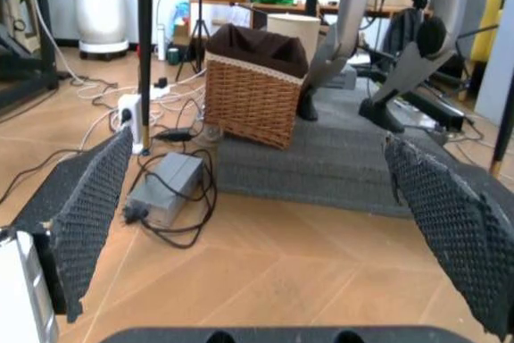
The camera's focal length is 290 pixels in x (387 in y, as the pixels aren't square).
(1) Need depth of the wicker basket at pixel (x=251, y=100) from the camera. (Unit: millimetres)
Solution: 910 millimetres
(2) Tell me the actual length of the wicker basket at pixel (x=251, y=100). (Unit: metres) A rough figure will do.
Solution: 0.29 metres
